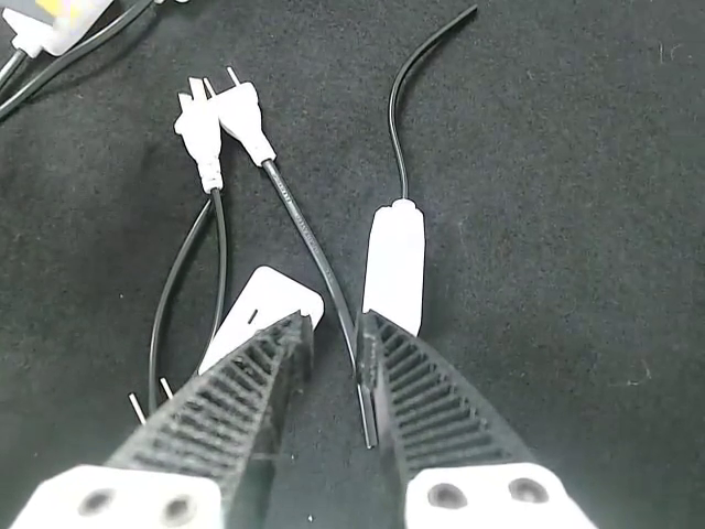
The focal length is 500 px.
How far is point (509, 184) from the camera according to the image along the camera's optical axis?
21.8cm

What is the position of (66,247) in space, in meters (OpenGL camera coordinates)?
(-0.122, 0.004, -0.220)

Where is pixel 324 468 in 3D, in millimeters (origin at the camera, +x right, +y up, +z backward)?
(-8, -79, -186)

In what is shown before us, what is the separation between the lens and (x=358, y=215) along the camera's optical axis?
0.713 ft

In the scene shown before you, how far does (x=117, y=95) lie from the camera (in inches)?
9.57

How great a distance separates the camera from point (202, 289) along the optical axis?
21.1 cm

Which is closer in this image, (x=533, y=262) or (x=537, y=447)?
(x=537, y=447)

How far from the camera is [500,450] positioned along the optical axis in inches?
3.35

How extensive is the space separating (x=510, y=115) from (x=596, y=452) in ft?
0.473

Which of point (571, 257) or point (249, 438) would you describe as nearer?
point (249, 438)

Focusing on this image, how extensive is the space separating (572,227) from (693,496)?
0.352ft

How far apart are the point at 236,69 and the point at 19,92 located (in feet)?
0.352

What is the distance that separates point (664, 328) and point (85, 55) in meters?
0.291

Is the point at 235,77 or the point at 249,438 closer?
the point at 249,438

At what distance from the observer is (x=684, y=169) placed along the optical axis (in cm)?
21.6

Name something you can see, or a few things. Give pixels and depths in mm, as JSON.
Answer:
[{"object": "long socket", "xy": [396, 266], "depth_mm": 186}, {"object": "black plug lead", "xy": [304, 238], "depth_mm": 212}]

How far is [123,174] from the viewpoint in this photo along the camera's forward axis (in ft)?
0.753

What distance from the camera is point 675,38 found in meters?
0.238
